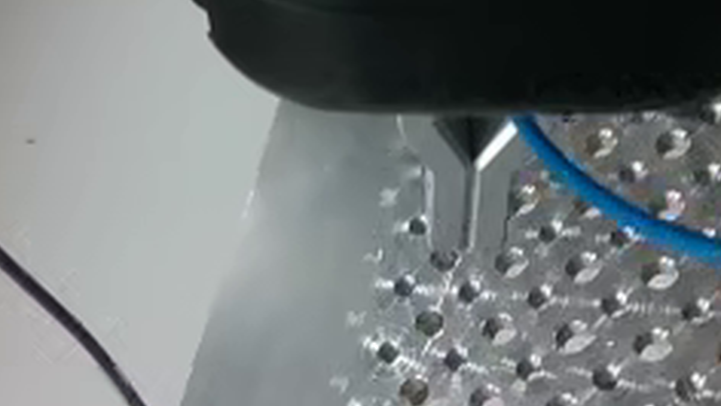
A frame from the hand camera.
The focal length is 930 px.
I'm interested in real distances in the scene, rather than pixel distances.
### distance from pixel x=417, y=193 to pixel x=319, y=386?
About 6.3 cm

### What distance is pixel x=472, y=331 from the camera at?
About 25.1 cm

### At what distance from the camera does pixel x=417, y=193 appear?
About 27.9 cm

### Straight-line distance, pixel x=386, y=315 to pixel x=472, y=331?
About 2.6 cm

### Distance of pixel x=386, y=315 from the lens?
About 26.2 cm

### How far is pixel x=377, y=261 from pixel x=297, y=291?
About 2.6 cm

### Checking: how far is pixel x=319, y=386 from my camera right now?
About 26.0 cm

